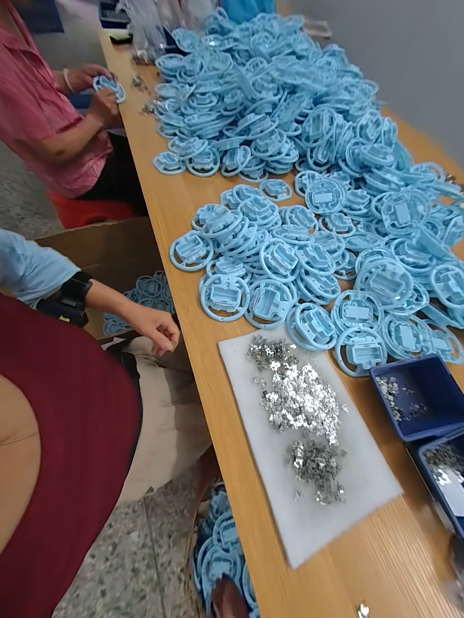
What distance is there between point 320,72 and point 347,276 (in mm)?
838

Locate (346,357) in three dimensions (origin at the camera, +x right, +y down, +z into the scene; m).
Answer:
(0.236, 0.099, 0.423)

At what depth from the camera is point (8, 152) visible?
5.380ft

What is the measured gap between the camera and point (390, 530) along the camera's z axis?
32.0 centimetres

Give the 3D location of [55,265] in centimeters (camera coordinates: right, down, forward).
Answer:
(-28.0, -6.9, 32.5)

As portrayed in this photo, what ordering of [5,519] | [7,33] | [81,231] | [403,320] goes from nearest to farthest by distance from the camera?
[5,519]
[403,320]
[7,33]
[81,231]

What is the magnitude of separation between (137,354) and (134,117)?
85.2 centimetres

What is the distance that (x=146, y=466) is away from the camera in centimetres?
36.8

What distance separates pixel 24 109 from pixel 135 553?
1469 mm

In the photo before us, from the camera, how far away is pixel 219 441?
0.347 meters

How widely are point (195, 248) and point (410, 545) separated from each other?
25.14 inches

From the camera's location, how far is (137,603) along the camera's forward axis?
694 millimetres

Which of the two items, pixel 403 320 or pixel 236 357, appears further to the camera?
pixel 403 320

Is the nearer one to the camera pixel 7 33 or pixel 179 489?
pixel 7 33

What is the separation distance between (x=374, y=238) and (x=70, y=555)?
73.3cm

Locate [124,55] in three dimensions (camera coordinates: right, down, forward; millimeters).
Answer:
(-495, -1162, 939)

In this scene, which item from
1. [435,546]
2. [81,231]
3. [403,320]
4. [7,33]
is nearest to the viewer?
[435,546]

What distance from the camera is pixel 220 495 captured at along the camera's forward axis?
620 mm

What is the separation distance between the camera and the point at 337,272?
518 mm

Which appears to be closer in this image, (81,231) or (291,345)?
(291,345)

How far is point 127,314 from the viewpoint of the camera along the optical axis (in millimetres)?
369

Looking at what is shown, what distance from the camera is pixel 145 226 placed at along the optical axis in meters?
0.810

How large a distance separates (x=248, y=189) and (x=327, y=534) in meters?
0.731
